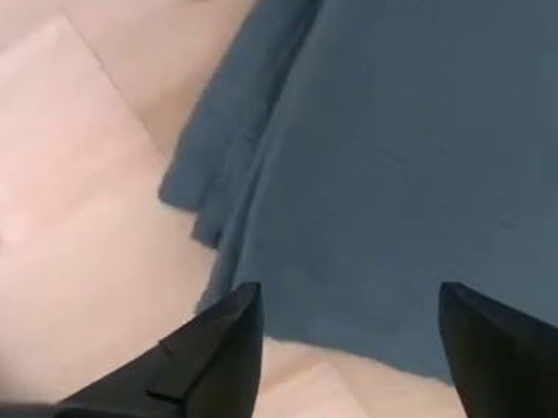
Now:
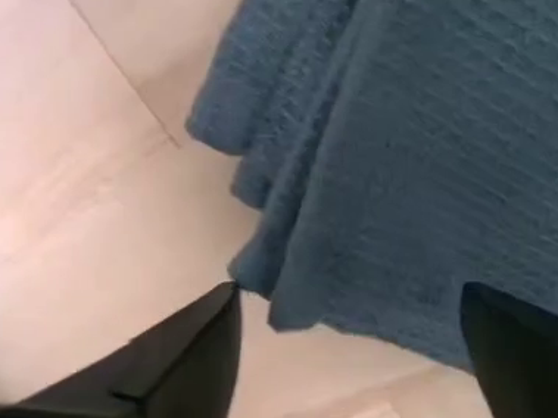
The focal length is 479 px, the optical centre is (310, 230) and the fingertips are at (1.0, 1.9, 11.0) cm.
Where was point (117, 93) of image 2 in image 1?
[118, 116]
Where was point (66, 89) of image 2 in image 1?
[79, 112]
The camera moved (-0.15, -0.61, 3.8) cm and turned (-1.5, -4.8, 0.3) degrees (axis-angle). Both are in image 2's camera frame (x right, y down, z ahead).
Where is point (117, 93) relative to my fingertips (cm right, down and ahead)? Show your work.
In image 1: (118, 116)
Lens distortion: small
With the camera's turn undone = (118, 116) rotated by (1.5, 4.8, -0.3) degrees = (161, 107)
Shift in x = 161 - 117 = 44 px
Pixels from centre = 161 - 310 = -149 px
Depth = (focal length × move right - pixels from centre × move ahead) / shift = (479 × (-0.15) - (-149) × 3.8) / 44 = (-71.85 - (-566.2)) / 44 = 494.35 / 44 = 11.2 cm
Right of the camera = (x - centre x) × depth / focal length = (117 - 310) × 11.2 / 479 = -4.5 cm
Down from the camera = (y - centre y) × depth / focal length = (93 - 230) × 11.2 / 479 = -3.2 cm
From the fingertips = (right, down, depth) - fingertips = (-4.5, -3.2, 11.2) - (1.0, 1.9, 11.0) = (-5.5, -5.1, 0.2) cm
If I closed now, would that point be between the fingertips? no
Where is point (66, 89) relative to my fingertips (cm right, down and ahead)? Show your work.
In image 1: (79, 112)
Lens distortion: small
With the camera's turn undone = (79, 112) rotated by (1.5, 4.8, -0.3) degrees = (125, 104)
Shift in x = 125 - 66 = 59 px
Pixels from centre = 125 - 310 = -185 px
Depth = (focal length × move right - pixels from centre × move ahead) / shift = (479 × (-0.15) - (-185) × 3.8) / 59 = (-71.85 - (-703)) / 59 = 631.15 / 59 = 10.7 cm
Right of the camera = (x - centre x) × depth / focal length = (66 - 310) × 10.7 / 479 = -5.5 cm
Down from the camera = (y - centre y) × depth / focal length = (89 - 230) × 10.7 / 479 = -3.1 cm
From the fingertips = (right, down, depth) - fingertips = (-5.5, -3.1, 10.7) - (1.0, 1.9, 11.0) = (-6.5, -5.0, -0.3) cm
If I closed now, would that point be between the fingertips? no
